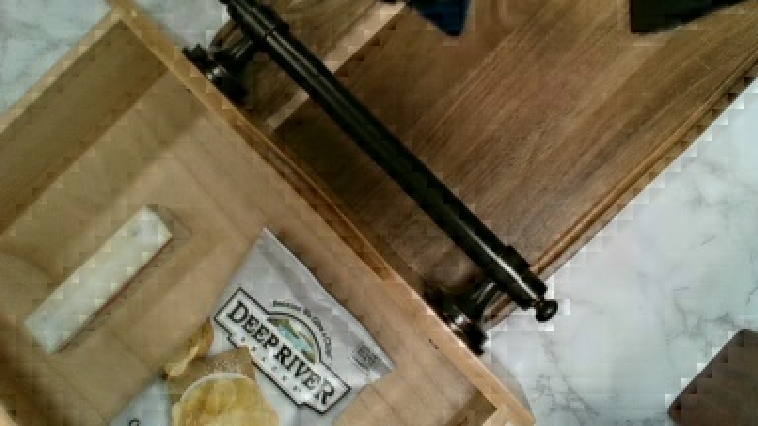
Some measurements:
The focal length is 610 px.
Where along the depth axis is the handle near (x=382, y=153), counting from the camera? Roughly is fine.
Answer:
39 cm
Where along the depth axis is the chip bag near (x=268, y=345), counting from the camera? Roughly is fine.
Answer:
40 cm
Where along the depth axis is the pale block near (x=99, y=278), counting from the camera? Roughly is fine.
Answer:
41 cm
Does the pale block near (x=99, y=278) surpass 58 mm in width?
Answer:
no
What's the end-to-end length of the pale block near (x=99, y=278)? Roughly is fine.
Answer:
11 cm
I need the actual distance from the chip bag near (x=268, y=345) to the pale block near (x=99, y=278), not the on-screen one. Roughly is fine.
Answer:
12 cm
